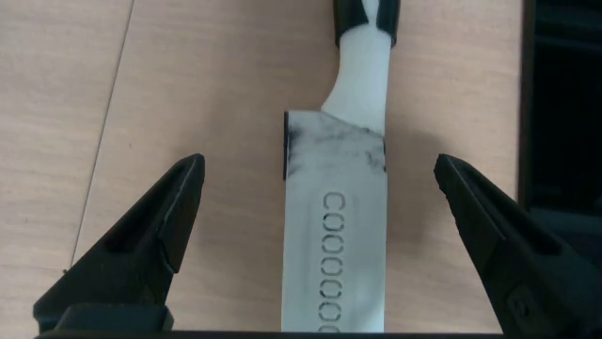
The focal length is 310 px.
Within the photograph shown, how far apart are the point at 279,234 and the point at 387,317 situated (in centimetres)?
6.3

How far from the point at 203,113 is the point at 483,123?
0.148 meters

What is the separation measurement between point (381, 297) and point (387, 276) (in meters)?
0.016

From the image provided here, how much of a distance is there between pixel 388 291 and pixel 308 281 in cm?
4.1

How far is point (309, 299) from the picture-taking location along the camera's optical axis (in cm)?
13.2

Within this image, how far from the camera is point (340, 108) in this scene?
0.144 meters

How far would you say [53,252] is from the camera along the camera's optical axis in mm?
147

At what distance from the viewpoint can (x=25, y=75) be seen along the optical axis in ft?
0.540

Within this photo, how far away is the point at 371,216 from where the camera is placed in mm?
135

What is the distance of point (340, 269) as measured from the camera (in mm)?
133

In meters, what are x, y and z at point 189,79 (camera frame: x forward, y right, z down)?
(0.166, -0.059, -0.049)

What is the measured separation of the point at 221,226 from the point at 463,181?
4.27 inches

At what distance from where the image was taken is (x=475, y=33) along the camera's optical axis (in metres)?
0.172

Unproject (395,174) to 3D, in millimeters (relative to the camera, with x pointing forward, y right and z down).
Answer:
(156, 49, 2)

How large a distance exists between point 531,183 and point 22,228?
0.255 meters

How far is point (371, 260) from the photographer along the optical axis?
134 millimetres

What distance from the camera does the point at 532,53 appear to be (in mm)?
168

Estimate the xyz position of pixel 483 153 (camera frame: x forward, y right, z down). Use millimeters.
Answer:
(159, 96, -9)
